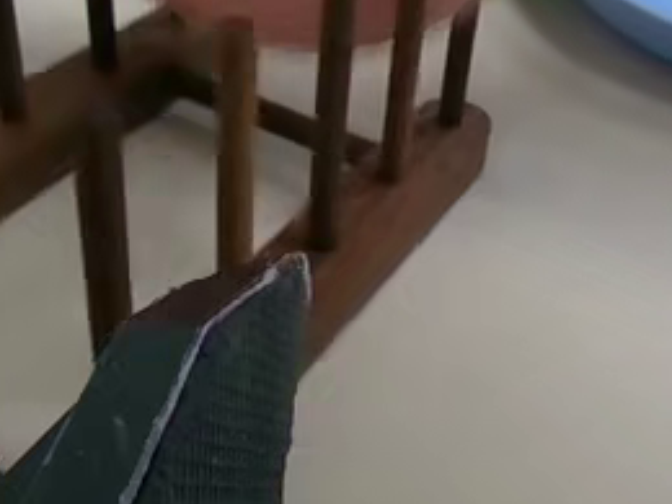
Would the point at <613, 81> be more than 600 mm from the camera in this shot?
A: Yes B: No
B: No
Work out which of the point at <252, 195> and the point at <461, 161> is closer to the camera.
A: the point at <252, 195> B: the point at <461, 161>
A: the point at <252, 195>
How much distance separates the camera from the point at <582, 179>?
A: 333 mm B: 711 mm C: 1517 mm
A: 333 mm
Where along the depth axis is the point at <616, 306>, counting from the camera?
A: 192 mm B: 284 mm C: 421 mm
B: 284 mm
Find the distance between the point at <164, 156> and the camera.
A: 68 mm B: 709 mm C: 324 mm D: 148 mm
C: 324 mm
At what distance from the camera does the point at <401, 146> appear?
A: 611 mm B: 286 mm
B: 286 mm
